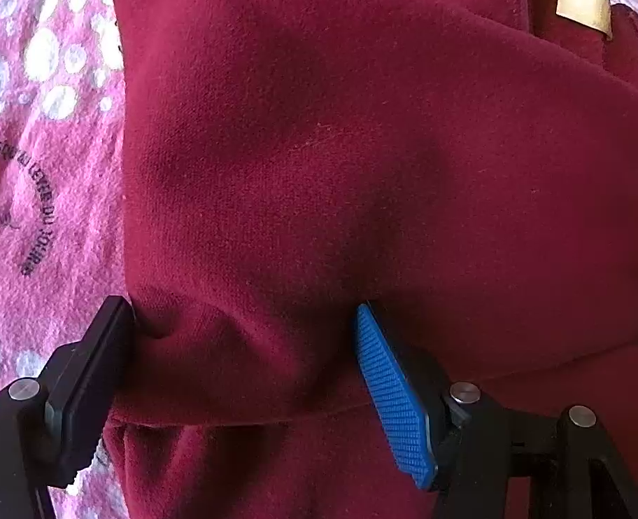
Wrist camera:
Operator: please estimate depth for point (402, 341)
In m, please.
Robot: Approximately 0.100 m.
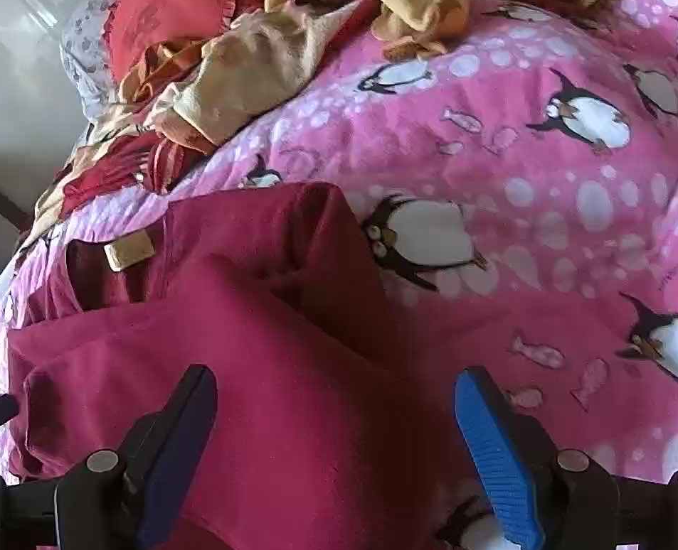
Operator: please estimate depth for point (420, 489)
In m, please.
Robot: Approximately 0.135 m.
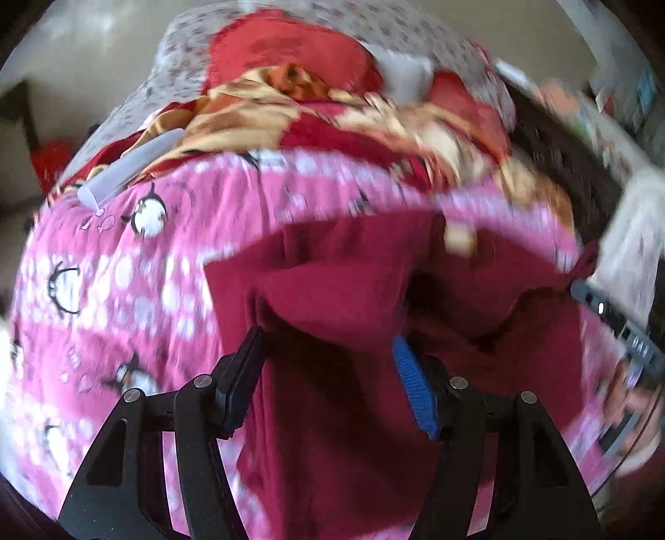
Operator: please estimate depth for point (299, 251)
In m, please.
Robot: Approximately 0.171 m.
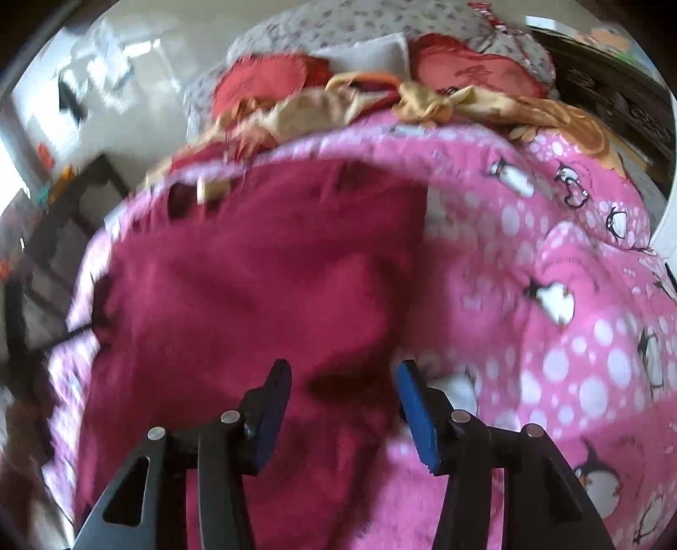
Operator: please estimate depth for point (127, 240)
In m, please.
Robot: Approximately 0.243 m.
